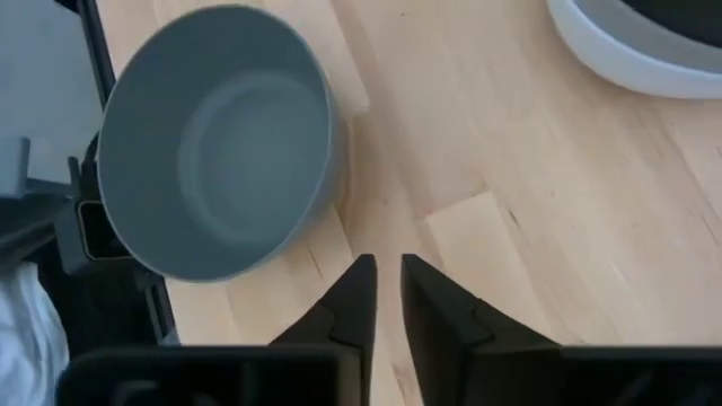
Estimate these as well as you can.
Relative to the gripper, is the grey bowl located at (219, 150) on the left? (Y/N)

Y

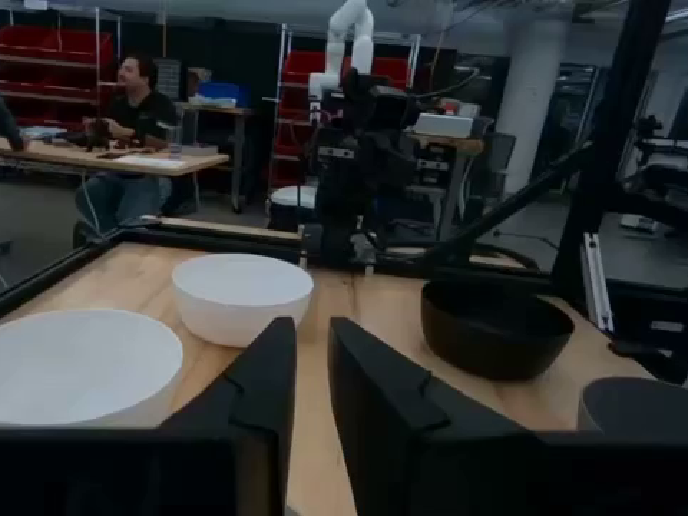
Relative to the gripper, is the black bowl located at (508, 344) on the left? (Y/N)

N

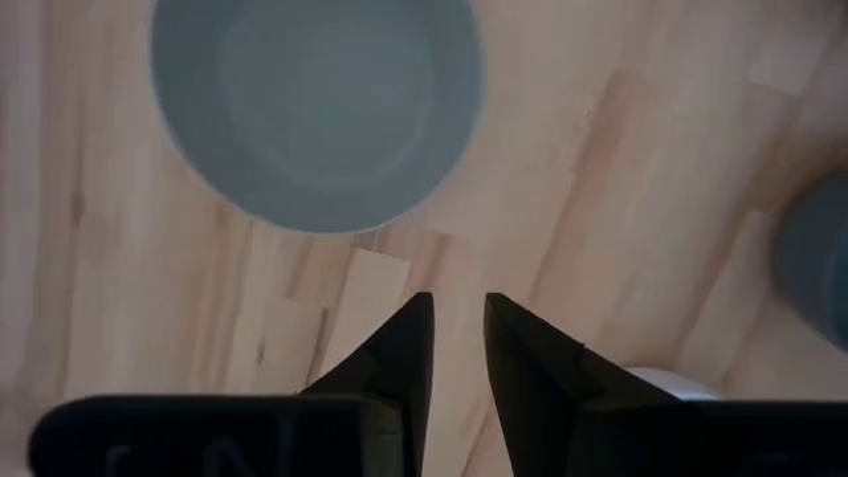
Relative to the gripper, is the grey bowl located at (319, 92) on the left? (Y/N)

Y

